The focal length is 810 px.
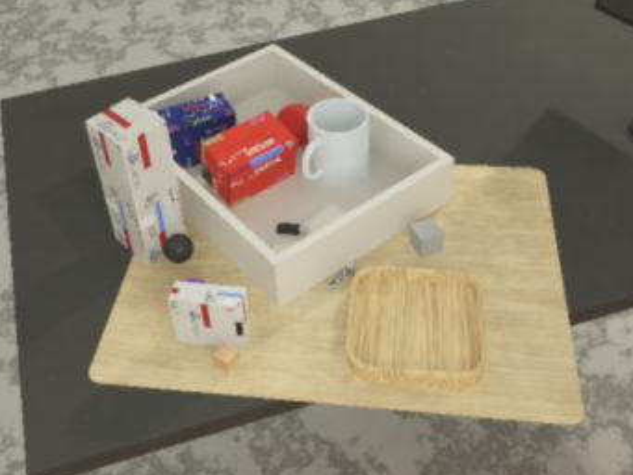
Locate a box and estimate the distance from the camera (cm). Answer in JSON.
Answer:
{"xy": [138, 177], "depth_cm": 97.3}

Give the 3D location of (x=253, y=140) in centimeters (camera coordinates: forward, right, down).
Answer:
(112.4, -8.8, -13.6)

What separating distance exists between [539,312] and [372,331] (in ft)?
0.661

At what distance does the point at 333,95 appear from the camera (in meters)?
1.227

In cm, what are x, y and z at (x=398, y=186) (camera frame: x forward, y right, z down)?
(105.4, 10.5, -6.6)

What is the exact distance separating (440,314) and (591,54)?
2.135 feet

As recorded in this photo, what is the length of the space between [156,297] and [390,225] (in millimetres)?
317

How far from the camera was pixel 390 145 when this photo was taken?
1171 mm

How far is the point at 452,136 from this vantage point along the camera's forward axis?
1.246 metres

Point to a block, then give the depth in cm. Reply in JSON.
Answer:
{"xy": [426, 238], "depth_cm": 104.6}

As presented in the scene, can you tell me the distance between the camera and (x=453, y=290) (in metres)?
1.022

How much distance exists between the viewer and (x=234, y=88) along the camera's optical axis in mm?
1297

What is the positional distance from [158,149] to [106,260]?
19.4 cm

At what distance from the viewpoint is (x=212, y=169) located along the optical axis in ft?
3.687

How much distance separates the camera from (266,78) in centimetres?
133.2

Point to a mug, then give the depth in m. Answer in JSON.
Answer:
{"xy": [336, 151], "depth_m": 1.119}

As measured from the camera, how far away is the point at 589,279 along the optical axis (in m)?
1.033
